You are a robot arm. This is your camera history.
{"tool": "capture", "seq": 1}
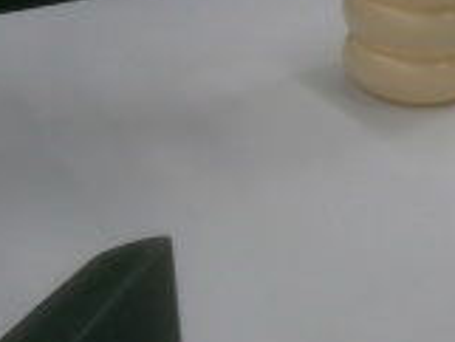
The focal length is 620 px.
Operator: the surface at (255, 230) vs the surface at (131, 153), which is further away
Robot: The surface at (131, 153)
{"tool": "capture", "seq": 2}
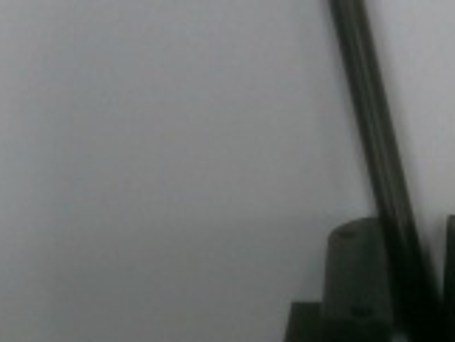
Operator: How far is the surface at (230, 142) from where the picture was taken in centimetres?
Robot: Approx. 11.3 centimetres
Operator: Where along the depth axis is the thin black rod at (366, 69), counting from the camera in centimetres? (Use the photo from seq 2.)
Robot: Approx. 10.6 centimetres
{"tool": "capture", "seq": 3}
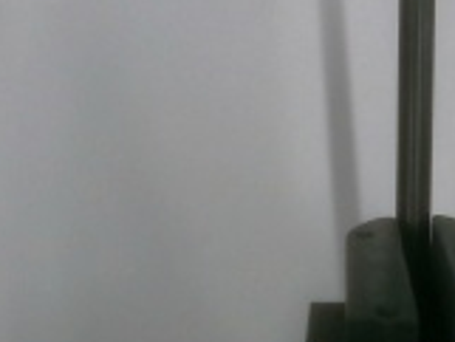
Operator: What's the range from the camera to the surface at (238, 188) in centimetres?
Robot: Approx. 14.6 centimetres
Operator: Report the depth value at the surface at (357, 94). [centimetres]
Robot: Approx. 14.6 centimetres
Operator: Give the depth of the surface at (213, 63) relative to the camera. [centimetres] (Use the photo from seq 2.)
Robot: Approx. 11.3 centimetres
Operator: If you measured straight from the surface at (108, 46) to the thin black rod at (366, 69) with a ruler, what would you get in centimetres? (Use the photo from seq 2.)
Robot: Approx. 4.5 centimetres
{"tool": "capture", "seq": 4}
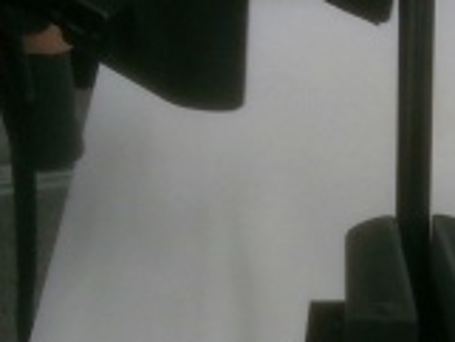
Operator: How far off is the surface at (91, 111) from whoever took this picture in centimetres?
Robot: Approx. 38.5 centimetres
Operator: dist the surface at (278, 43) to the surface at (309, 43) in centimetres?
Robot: Approx. 2.0 centimetres
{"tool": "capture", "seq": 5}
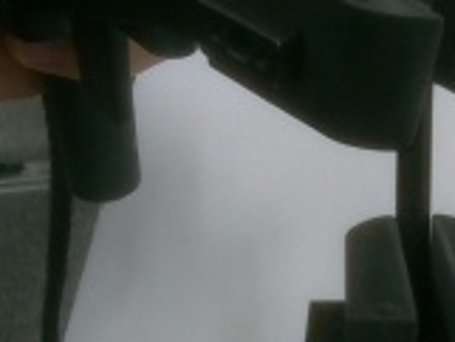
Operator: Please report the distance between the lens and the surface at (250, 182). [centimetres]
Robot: Approx. 31.5 centimetres
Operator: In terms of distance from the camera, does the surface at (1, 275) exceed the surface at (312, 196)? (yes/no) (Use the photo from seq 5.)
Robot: Yes
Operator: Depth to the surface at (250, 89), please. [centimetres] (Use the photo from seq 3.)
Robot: Approx. 15.1 centimetres
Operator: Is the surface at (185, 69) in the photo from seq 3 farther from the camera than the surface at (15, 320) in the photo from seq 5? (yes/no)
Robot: No
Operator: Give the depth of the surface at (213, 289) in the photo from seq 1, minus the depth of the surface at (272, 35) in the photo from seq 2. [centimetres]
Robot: 16.7 centimetres
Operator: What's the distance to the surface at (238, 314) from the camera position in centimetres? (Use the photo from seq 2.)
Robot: Approx. 11.5 centimetres
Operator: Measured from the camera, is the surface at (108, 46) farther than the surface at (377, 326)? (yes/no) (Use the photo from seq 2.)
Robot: Yes
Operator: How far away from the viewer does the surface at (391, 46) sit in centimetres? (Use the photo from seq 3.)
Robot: Approx. 14.7 centimetres
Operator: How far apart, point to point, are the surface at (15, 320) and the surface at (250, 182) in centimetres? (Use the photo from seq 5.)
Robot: Approx. 83.9 centimetres
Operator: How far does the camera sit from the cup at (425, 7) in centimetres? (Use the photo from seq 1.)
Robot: Approx. 35.0 centimetres
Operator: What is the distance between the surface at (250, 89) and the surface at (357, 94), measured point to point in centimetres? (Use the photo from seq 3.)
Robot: Approx. 2.6 centimetres
